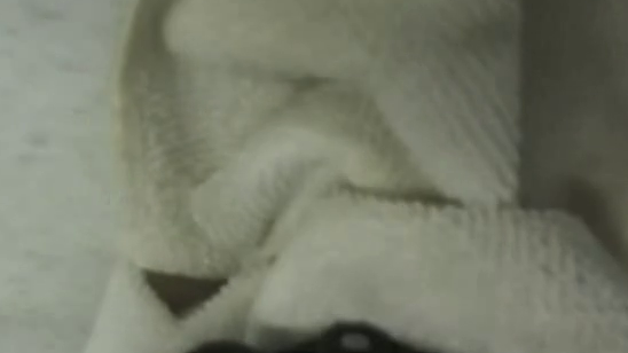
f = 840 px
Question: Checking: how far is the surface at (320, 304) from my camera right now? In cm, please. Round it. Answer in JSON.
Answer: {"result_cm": 15}

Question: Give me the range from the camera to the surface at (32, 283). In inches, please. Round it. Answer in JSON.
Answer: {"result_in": 7}

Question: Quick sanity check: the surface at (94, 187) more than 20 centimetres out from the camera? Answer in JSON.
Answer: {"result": false}

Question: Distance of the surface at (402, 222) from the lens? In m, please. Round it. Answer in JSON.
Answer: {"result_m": 0.14}

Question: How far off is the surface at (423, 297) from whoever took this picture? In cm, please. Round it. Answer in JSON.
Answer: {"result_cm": 14}

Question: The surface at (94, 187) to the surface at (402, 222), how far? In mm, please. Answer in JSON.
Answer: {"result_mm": 63}

